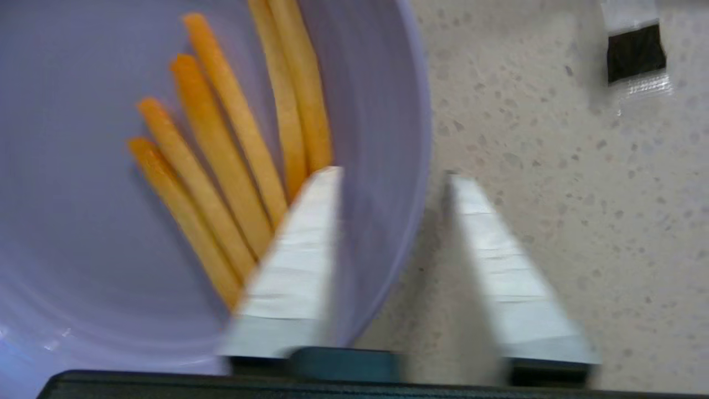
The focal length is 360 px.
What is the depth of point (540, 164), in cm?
12.5
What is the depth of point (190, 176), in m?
0.13
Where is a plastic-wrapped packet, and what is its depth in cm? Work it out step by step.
Position in the image: (636, 59)
Endpoints: (607, 53), (661, 43)
Span in pixels = √((661 − 607)² + (53 − 43)²) = 55 px
Physical span ≈ 1.7 cm
Distance from the camera = focal length × physical span ÷ span in pixels = 360 × 1.7 ÷ 55 = 11.1 cm
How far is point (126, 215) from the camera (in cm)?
14.8
